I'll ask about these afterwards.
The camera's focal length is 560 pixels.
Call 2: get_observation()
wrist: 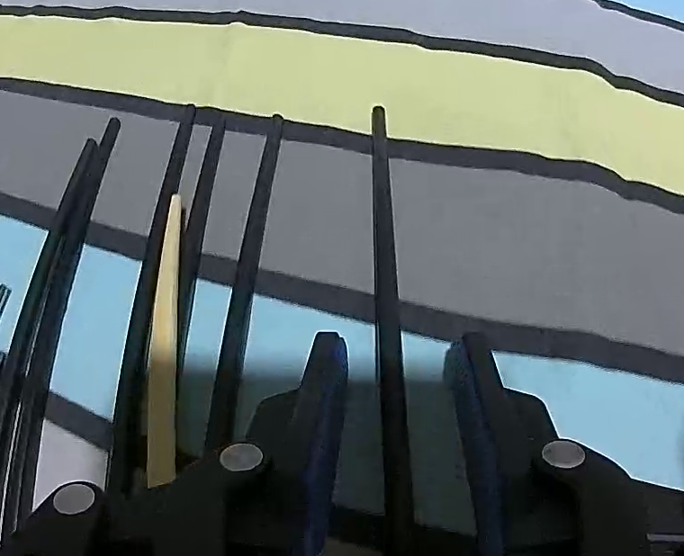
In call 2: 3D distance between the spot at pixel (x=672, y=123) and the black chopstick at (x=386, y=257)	109 millimeters
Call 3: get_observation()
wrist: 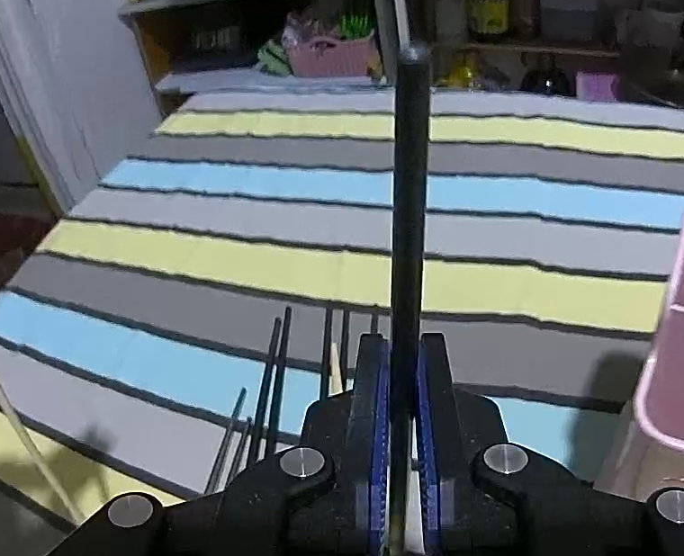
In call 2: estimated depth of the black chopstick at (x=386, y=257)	141 millimeters
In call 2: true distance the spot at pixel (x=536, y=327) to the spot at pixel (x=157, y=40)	176 millimeters
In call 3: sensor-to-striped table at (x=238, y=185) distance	496 millimeters
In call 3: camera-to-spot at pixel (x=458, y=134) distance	496 millimeters
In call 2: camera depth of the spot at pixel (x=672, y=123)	156 millimeters
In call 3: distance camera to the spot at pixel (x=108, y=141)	1392 millimeters
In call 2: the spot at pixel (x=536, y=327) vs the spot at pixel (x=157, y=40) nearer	The spot at pixel (x=536, y=327)
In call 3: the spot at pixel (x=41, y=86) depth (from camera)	1158 millimeters
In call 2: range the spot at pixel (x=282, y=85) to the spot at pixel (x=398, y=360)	103 millimeters
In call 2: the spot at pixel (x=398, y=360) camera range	127 millimeters
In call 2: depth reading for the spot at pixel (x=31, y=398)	129 millimeters
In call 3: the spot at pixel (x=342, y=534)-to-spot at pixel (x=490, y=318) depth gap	266 millimeters
